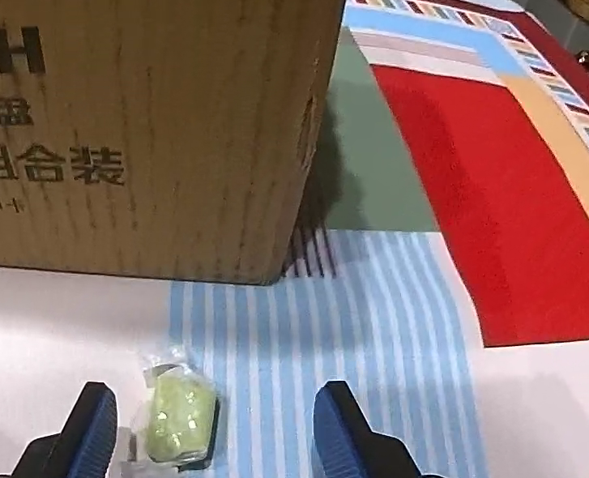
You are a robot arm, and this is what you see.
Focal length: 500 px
what depth is the spot at 444,394 at
Answer:
0.153 m
I'd like the distance from the camera to the spot at 420,207.
Answer:
0.208 m
What is the distance between the camera and the spot at 151,354?
Answer:
0.144 m
how far is the spot at 552,242 from the spot at 444,394 in real life
Answer:
0.104 m
Please tell me the depth of the spot at 12,20 as seen from the camera.
Answer:
0.083 m
Camera distance of the spot at 394,334?
Answer:
0.164 m
